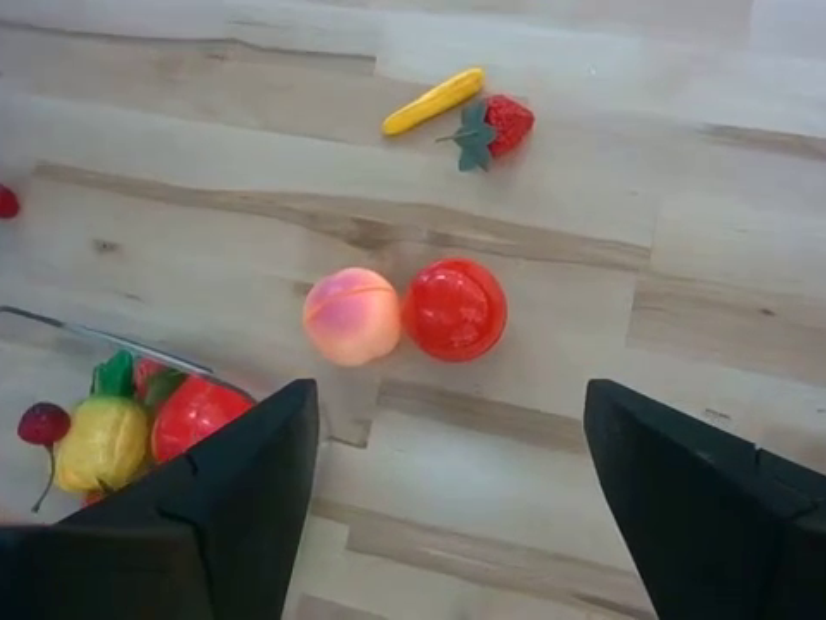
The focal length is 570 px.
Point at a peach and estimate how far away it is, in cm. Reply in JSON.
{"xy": [353, 307], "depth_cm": 28.9}
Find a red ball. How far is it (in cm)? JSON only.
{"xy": [456, 303], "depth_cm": 28.3}
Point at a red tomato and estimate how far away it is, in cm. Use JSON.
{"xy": [203, 405], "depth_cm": 29.1}
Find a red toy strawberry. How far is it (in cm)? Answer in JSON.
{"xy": [498, 121], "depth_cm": 29.9}
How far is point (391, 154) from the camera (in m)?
0.34
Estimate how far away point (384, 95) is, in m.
0.34
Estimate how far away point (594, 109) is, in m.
0.32
